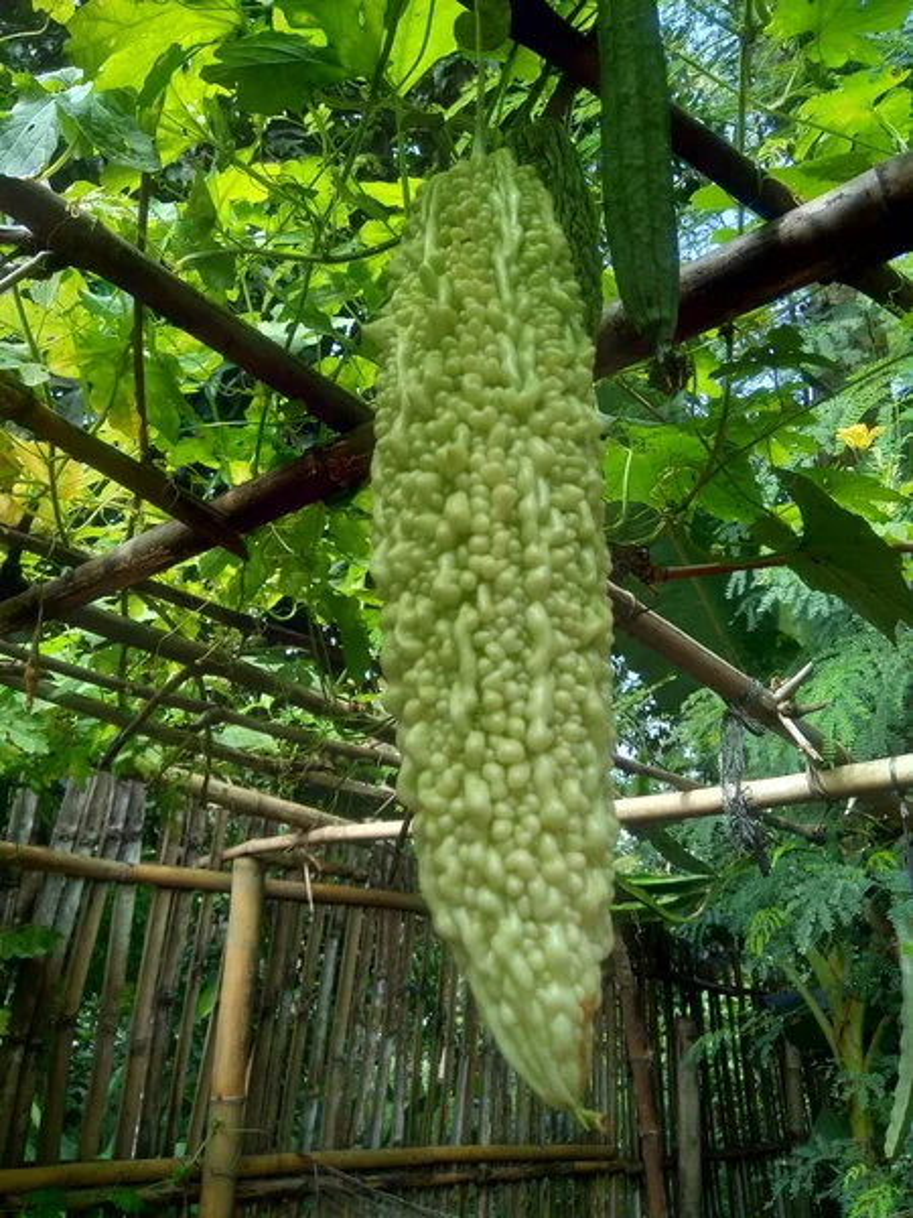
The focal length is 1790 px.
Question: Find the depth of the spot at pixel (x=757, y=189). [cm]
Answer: about 69.9 cm

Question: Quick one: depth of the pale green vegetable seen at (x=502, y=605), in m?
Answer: about 0.550 m

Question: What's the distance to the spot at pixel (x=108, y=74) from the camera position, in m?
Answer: about 0.718 m

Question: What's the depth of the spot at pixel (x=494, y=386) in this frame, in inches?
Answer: about 22.4 in

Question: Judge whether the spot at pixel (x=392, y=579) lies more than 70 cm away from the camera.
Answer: no

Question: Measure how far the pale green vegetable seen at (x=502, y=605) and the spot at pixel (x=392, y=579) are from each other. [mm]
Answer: about 37 mm

